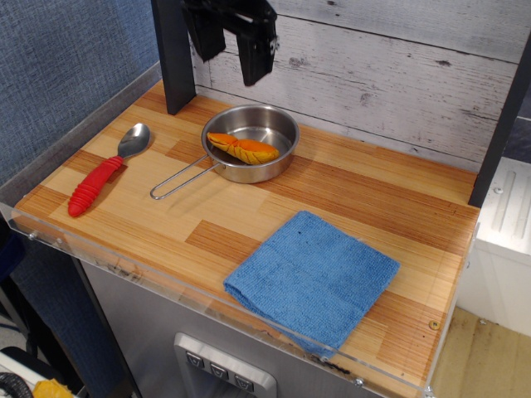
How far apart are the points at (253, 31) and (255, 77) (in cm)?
3.9
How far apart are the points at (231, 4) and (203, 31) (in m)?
0.055
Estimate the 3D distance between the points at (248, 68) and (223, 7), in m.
0.048
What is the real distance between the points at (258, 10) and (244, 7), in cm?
1.1
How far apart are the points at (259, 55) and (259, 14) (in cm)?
3.3
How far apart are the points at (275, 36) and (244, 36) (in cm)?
2.2
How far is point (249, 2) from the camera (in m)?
0.368
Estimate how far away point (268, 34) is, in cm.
36.4
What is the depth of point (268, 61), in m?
0.405
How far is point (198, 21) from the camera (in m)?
0.407
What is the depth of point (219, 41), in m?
0.436
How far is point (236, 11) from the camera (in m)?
0.362
